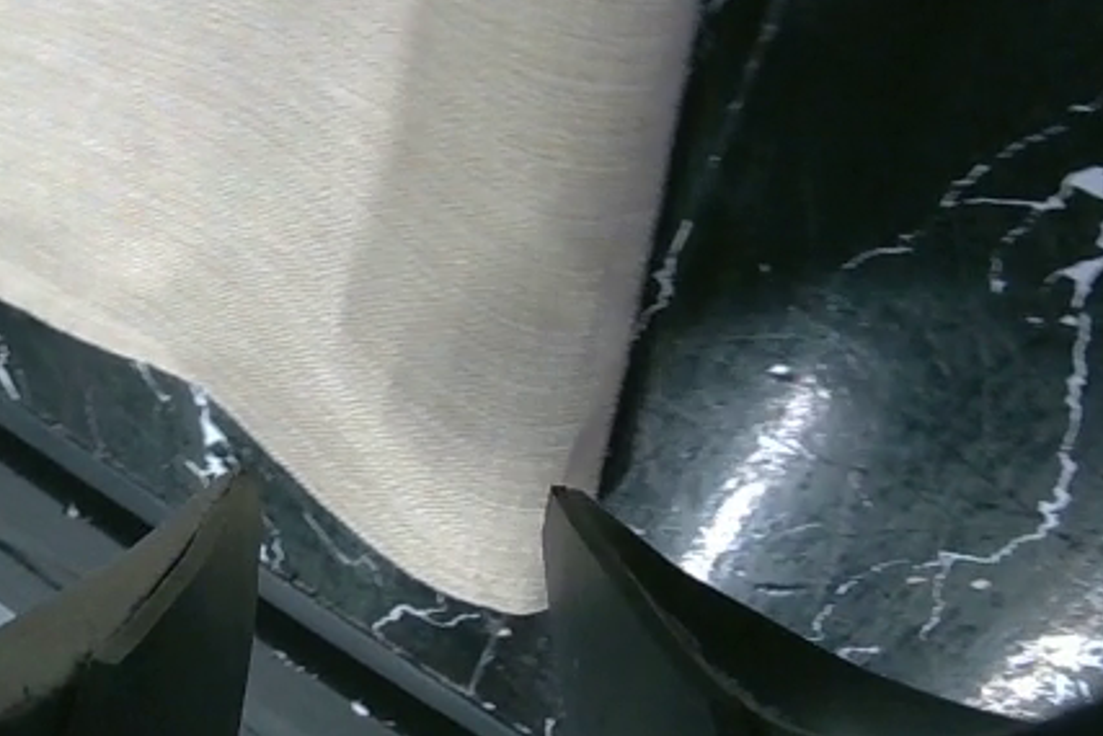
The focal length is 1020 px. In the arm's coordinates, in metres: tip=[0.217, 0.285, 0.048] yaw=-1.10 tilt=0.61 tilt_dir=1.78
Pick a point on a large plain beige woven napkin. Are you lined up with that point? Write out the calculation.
Large plain beige woven napkin: at (264, 60)
Going straight down, the gripper lands at: (468, 420)
Error right in the image ≈ -0.047 m
Error up in the image ≈ 0.044 m
Image right, in the arm's axes = (cos(yaw), sin(yaw)) = (cos(-1.10), sin(-1.10)) = (0.454, -0.891)
Image up, in the arm's axes = (-sin(yaw), cos(yaw)) = (0.891, 0.454)
Move = error right × image right + error up × image up = -0.047 × (0.454, -0.891) + 0.044 × (0.891, 0.454) = (0.018, 0.062) m
Target = tip + move = (0.217, 0.285) + (0.018, 0.062) = (0.235, 0.347) m
Length of the move = √(0.018² + 0.062²) = 0.065 m
Lined up (within 0.02 m)? 0.065 ≥ 0.02, so no
